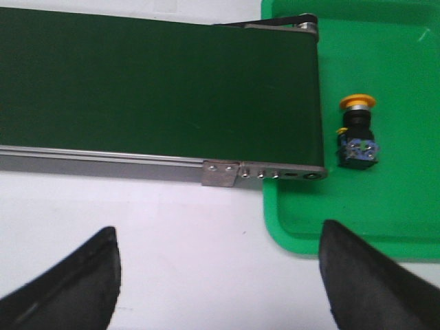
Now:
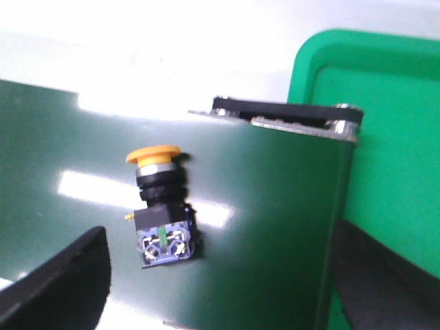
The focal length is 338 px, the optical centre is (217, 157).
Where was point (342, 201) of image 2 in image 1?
[315, 69]
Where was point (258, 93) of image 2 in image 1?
hidden
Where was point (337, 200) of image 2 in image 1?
[313, 69]
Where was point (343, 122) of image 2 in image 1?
[306, 23]
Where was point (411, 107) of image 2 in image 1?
[340, 35]
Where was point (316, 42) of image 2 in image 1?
out of view
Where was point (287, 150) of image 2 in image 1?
[273, 42]
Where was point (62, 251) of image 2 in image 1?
on the gripper
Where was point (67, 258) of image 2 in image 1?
on the gripper
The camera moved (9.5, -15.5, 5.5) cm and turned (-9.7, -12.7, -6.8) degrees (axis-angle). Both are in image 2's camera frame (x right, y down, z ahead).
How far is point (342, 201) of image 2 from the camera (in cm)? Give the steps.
In image 1: (315, 69)
Lens distortion: small
Corrected for the turn = (315, 69) rotated by (9.7, 12.7, 6.8) degrees = (429, 11)
Disparity in y = 11 − 201 = -190 px
Pixels from centre = 11 − 157 = -146 px
Depth = (focal length × move down − pixels from centre × move ahead) / disparity = (338 × (-15.5) − (-146) × 5.5) / (-190) = (-5239 − (-803)) / (-190) = -4436 / (-190) = 23.3 cm
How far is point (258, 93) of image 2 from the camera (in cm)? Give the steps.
In image 1: hidden, so can't triangulate
Depth ≈ 32.3 cm
